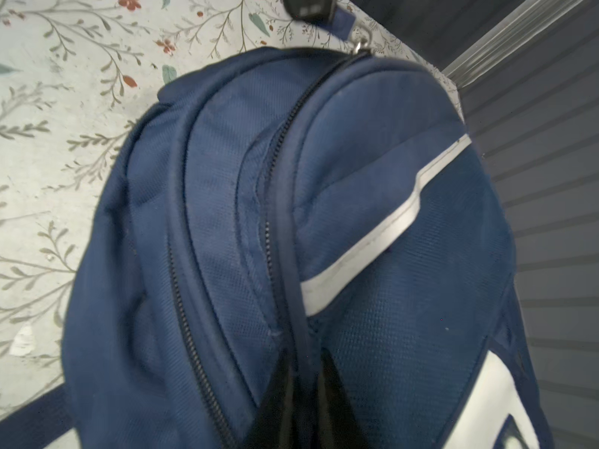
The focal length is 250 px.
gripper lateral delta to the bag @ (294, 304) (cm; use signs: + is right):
-0.4
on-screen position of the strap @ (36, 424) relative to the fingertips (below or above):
below
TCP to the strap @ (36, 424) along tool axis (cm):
1.3
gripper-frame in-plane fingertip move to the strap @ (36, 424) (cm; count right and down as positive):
[-14.3, 6.5]
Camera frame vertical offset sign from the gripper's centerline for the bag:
up
